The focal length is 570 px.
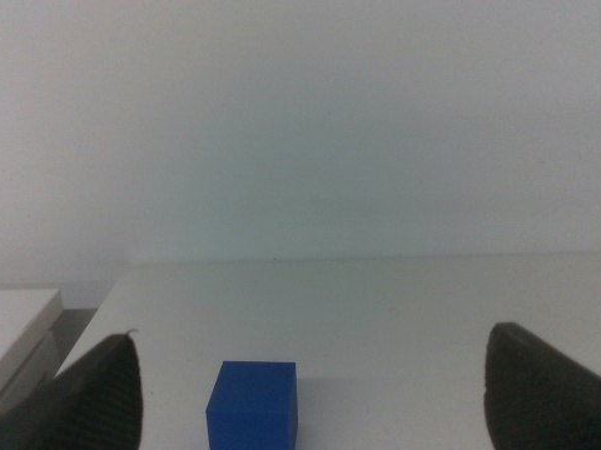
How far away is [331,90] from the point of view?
572 millimetres

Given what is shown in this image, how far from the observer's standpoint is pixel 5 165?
605mm

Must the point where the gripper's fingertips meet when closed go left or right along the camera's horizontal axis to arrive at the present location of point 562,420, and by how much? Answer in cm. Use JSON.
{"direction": "right", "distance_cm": 3.8}

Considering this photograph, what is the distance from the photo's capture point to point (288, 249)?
2.101 ft

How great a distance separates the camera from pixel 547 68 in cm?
56.2

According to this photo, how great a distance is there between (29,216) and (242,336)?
0.299 m

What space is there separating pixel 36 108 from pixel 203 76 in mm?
176

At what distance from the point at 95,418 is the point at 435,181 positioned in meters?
0.548

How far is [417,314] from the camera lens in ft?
1.740

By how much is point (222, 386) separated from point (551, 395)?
28.4cm

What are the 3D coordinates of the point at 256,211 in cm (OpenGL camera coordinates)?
(-4.9, 1.4, -62.3)

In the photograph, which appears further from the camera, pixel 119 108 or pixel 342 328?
pixel 119 108

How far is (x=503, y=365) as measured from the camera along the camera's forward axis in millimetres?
109

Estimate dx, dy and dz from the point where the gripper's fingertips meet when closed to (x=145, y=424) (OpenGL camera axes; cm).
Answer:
(-11.2, -11.0, -28.1)

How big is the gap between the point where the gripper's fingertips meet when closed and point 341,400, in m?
0.316

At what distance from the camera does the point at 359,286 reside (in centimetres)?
58.2

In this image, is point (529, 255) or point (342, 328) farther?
point (529, 255)

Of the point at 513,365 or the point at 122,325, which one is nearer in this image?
the point at 513,365

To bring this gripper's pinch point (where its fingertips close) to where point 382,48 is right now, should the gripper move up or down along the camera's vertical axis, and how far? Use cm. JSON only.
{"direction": "up", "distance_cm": 20.4}

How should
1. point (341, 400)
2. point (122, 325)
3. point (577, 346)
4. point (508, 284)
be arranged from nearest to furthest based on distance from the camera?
point (341, 400)
point (577, 346)
point (122, 325)
point (508, 284)

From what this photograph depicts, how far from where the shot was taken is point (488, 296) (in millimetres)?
555

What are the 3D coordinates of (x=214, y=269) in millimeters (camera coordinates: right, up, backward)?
(-95, -50, -630)

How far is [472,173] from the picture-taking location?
60.3 cm

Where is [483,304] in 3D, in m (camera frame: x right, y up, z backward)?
(0.174, -0.076, -0.543)

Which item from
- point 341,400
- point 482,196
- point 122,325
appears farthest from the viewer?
point 482,196

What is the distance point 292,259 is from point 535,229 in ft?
0.883

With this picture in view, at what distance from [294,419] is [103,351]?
0.927 ft
